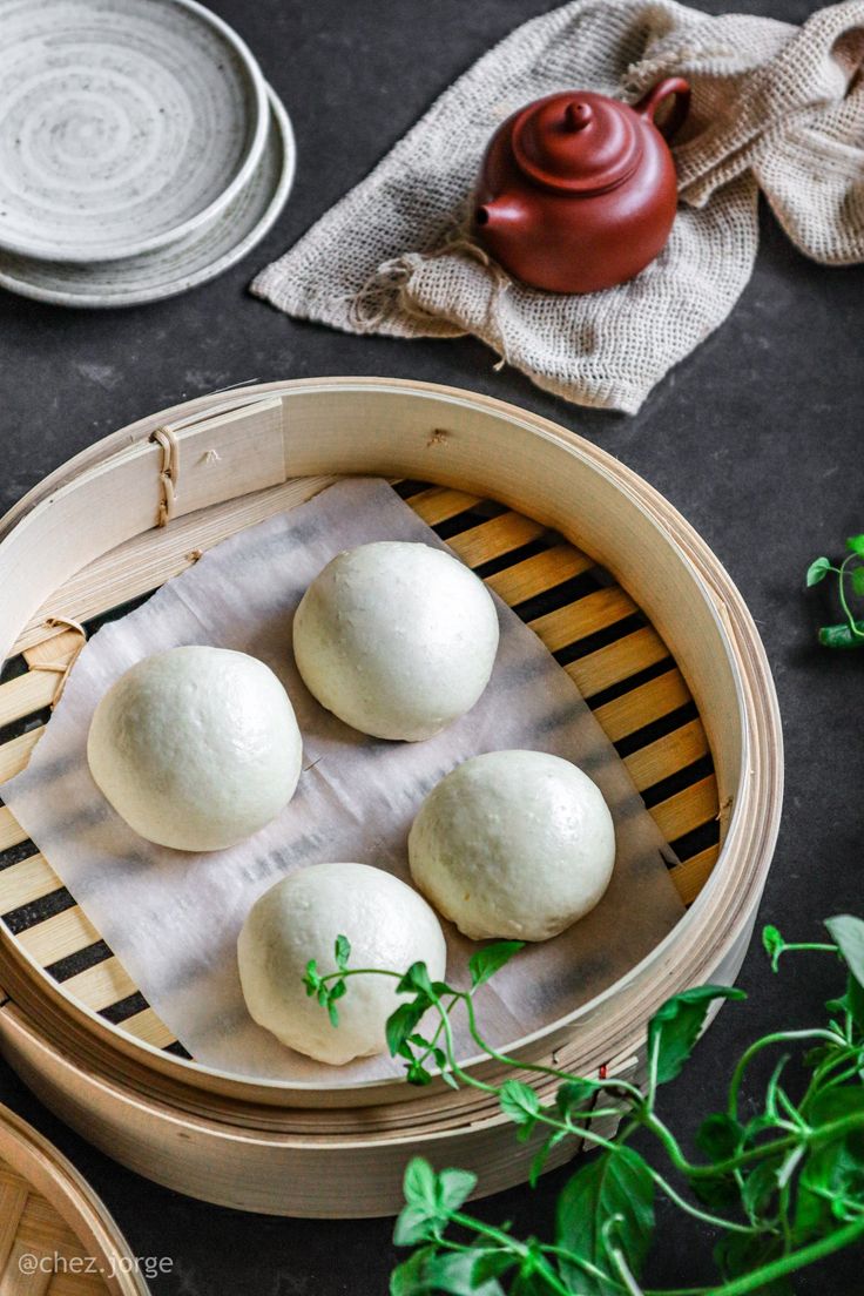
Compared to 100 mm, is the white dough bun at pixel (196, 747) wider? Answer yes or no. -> No.
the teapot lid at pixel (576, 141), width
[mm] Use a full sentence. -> The width of the teapot lid at pixel (576, 141) is 56 mm.
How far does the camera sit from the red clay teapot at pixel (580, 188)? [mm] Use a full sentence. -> From the lens, the red clay teapot at pixel (580, 188) is about 940 mm away.
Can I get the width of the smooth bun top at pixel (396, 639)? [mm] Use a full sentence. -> The physical width of the smooth bun top at pixel (396, 639) comes out to 76 mm.
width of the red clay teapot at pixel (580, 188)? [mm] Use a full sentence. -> The breadth of the red clay teapot at pixel (580, 188) is about 86 mm.
